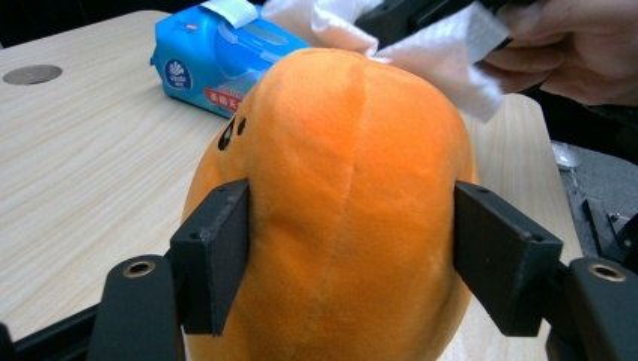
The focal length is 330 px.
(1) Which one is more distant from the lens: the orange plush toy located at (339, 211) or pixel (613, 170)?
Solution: That's pixel (613, 170).
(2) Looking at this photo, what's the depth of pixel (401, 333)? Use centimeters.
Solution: Roughly 7.7 cm from the viewpoint.
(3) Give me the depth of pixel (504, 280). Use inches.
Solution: The camera is 2.7 in from pixel (504, 280).
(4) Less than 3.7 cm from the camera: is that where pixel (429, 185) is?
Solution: Nope
